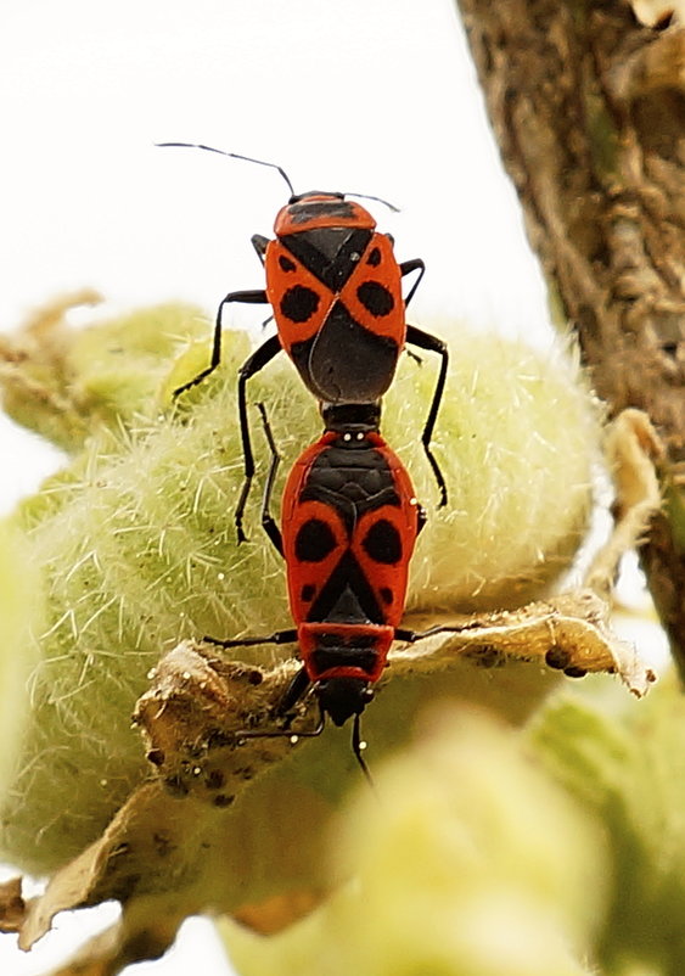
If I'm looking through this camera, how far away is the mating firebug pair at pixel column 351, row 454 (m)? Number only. 0.090
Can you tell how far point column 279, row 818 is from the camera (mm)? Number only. 95
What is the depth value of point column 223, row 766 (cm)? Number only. 8.8
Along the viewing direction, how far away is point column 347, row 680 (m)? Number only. 0.088
